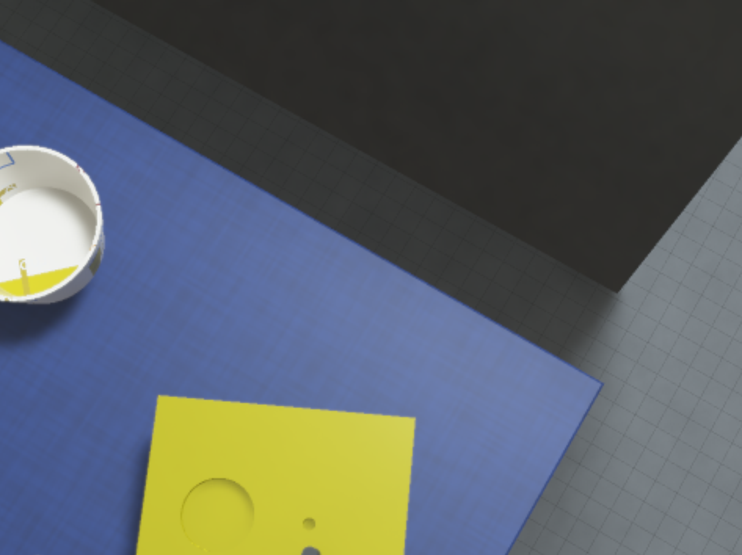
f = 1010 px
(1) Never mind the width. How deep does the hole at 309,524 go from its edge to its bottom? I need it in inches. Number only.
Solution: 0.2
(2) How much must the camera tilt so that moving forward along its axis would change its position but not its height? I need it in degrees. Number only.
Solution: 73
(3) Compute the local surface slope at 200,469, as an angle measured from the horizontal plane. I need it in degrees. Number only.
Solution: 0
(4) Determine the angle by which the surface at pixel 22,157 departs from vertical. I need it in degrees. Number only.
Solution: 13
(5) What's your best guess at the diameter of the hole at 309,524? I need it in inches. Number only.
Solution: 0.3
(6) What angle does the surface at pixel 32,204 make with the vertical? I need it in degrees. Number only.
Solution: 90
